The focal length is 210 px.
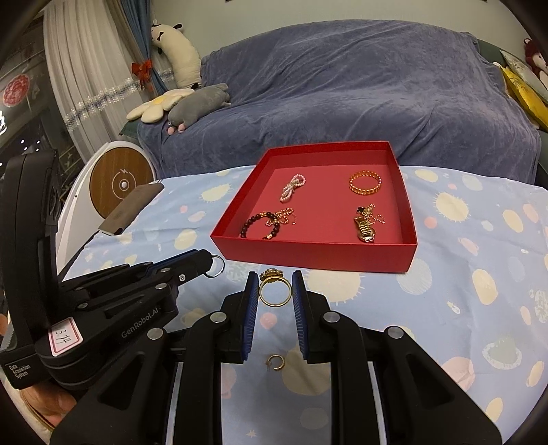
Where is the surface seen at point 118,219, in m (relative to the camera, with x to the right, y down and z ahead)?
(-0.422, -0.007, 0.459)

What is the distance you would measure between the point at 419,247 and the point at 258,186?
0.278m

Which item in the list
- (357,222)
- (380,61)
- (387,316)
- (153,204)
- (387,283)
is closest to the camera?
(387,316)

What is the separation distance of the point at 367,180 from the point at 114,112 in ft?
5.601

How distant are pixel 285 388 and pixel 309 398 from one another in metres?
0.024

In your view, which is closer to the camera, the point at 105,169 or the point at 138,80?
the point at 105,169

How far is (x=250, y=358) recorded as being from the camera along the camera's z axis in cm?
17.9

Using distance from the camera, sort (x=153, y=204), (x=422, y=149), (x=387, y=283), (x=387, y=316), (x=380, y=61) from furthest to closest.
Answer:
(x=380, y=61)
(x=422, y=149)
(x=153, y=204)
(x=387, y=283)
(x=387, y=316)

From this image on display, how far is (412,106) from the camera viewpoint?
0.595m

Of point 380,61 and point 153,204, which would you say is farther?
point 380,61

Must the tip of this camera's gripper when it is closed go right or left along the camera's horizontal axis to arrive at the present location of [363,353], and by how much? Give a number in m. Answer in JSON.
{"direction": "right", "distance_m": 0.027}

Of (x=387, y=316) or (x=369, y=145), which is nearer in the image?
(x=387, y=316)

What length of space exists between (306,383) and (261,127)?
0.885 m

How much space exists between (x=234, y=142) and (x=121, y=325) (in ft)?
3.091

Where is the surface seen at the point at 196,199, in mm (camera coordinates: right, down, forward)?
(-169, -50, 434)

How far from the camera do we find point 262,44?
41.56 inches

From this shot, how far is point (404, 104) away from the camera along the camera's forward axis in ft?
2.007

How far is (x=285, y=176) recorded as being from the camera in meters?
0.406

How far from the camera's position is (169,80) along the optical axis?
4.828 feet

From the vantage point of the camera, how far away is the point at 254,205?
14.27 inches

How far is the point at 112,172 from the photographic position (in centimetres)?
88.6

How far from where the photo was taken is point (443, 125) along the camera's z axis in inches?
20.83

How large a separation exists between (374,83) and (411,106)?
12.73 inches

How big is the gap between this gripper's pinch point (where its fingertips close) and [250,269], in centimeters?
14.1

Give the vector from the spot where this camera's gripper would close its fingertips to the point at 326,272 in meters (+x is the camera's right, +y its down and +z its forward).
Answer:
(0.059, 0.022, 0.104)

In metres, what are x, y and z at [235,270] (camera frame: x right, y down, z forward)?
(-0.051, 0.064, 0.269)

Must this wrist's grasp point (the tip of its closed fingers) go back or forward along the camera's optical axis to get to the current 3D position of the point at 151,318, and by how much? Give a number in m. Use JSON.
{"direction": "back", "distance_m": 0.048}
